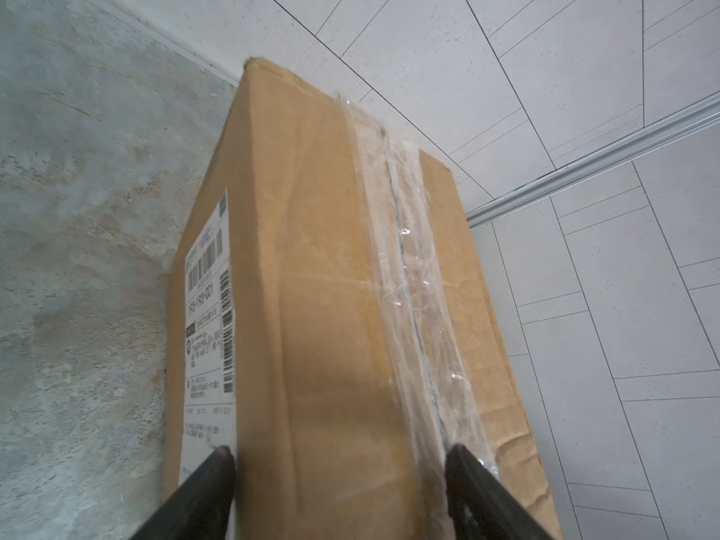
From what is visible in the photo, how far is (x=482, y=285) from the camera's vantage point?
0.533 ft

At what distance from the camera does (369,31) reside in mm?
338

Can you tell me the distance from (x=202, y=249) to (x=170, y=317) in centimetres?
8.1

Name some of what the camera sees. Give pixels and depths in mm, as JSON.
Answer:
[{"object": "back wall", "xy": [436, 70], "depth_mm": 400}]

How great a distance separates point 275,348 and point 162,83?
0.928 feet

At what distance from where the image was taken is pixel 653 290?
0.57 m

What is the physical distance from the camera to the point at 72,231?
175 millimetres

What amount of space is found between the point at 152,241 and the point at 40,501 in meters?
0.15

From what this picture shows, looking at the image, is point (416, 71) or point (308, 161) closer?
point (308, 161)

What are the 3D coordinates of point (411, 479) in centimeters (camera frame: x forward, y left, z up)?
(9.2, -1.6, -6.1)

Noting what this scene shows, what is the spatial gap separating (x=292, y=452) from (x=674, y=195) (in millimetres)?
769

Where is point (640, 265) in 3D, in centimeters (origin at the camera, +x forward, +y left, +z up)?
(58.8, -50.7, 0.5)

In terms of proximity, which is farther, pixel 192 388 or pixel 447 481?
pixel 192 388

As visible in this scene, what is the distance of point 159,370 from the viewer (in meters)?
0.19

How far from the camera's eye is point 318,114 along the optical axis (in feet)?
0.41

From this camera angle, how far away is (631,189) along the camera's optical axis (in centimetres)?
61.0

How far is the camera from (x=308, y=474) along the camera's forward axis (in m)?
0.07

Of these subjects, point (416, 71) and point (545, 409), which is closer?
point (416, 71)
